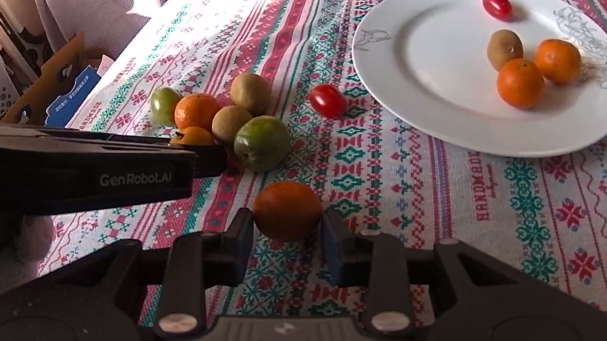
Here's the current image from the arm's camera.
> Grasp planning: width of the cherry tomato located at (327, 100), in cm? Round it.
I'd estimate 3 cm.
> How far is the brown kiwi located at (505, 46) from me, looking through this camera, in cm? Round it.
The depth is 19 cm.
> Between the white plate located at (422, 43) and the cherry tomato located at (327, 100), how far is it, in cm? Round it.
Around 9 cm.
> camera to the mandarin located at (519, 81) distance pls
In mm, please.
Roughly 168 mm from the viewpoint.
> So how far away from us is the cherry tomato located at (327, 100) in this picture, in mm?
221 mm or so.
